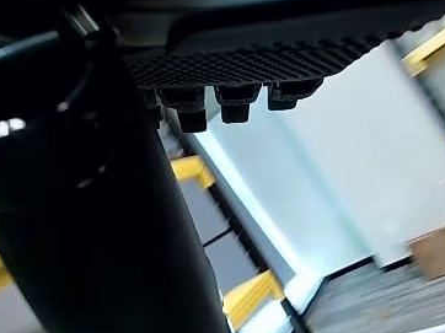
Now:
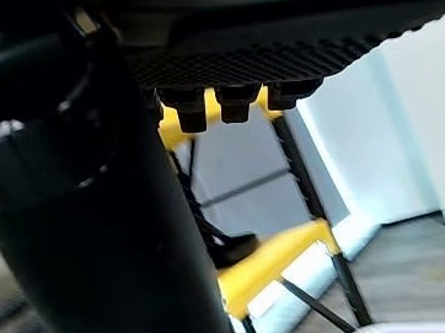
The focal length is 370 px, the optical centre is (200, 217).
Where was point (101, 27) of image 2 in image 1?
on the gripper
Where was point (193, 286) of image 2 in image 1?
on the gripper
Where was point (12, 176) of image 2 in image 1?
on the gripper
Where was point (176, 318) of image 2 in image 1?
on the gripper
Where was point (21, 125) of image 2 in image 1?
on the gripper
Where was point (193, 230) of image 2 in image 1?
on the gripper
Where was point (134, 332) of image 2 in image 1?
on the gripper
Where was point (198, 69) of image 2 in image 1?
on the gripper
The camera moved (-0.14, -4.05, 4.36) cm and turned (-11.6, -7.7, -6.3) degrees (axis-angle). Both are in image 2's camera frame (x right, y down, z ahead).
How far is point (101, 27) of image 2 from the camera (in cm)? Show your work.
Same point in image 1: it moves with the camera, so can't triangulate
Depth by eye ~ 5.1 cm
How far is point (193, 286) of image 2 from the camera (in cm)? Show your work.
Same point in image 1: it moves with the camera, so can't triangulate
Depth by eye ~ 6.7 cm
